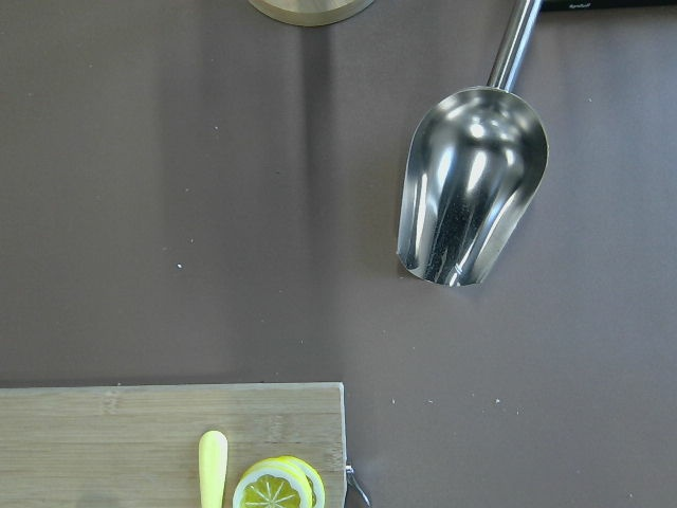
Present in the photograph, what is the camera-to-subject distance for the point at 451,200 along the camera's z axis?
1.201 feet

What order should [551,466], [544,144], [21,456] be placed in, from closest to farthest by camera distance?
[544,144] < [551,466] < [21,456]

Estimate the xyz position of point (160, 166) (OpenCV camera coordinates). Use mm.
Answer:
(-151, -72, 410)

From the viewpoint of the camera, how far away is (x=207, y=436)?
377 millimetres

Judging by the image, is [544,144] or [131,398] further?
[131,398]

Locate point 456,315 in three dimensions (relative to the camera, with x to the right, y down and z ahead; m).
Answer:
(0.092, 0.050, 0.385)

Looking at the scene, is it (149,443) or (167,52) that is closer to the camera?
(149,443)

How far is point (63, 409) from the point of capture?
15.64 inches

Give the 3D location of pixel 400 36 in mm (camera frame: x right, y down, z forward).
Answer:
(49, -176, 399)

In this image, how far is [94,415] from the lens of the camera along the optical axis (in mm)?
395

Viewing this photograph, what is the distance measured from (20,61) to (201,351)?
0.982ft

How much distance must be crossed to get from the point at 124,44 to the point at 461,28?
0.284 meters

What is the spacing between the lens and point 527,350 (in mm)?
379

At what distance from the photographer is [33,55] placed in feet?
1.393

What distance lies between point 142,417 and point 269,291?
0.142 metres

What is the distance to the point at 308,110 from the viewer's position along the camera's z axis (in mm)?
402

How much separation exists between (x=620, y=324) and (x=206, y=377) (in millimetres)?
328

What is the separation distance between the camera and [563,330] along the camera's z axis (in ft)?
1.239

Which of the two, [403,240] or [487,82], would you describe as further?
[487,82]

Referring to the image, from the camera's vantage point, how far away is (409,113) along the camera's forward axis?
0.396 metres

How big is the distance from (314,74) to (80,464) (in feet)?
1.212

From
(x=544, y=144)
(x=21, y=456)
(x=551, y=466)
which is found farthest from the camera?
(x=21, y=456)

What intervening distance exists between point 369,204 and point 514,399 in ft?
0.621
